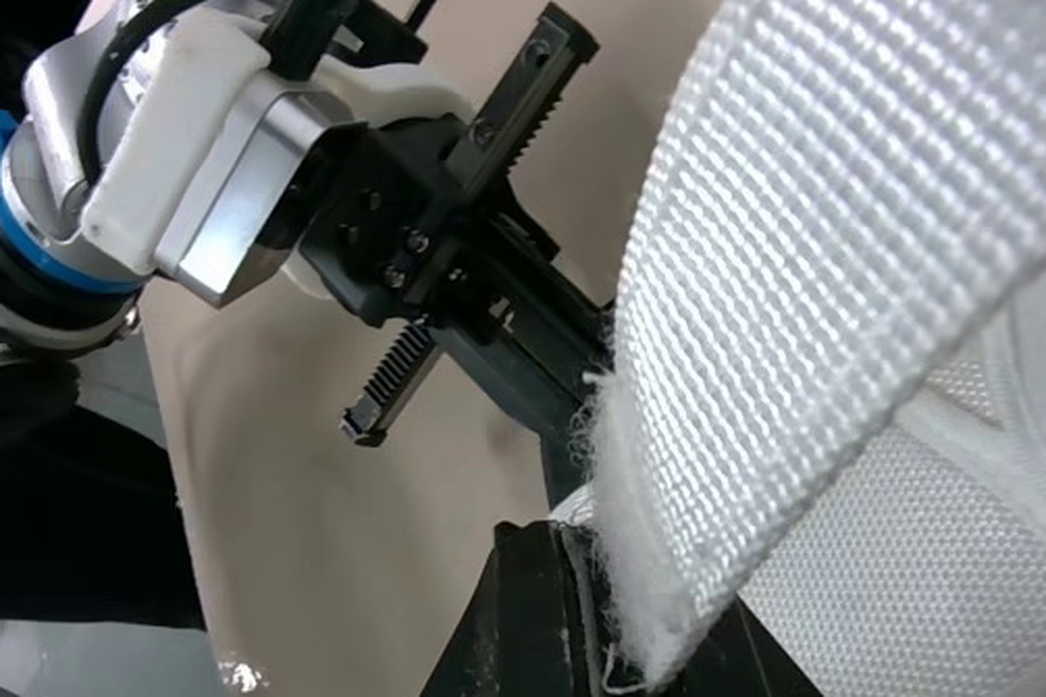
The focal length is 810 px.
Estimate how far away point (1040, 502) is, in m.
0.15
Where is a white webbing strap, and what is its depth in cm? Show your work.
Location: (795, 313)
Endpoints: (678, 92), (947, 353)
Size in pixels = √((947 − 678)² + (353 − 92)²) = 375 px
Real size ≈ 2.9 cm
Depth = focal length × real size / size in pixels = 810 × 2.9 / 375 = 6.3 cm
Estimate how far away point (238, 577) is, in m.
0.33
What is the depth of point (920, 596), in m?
0.16
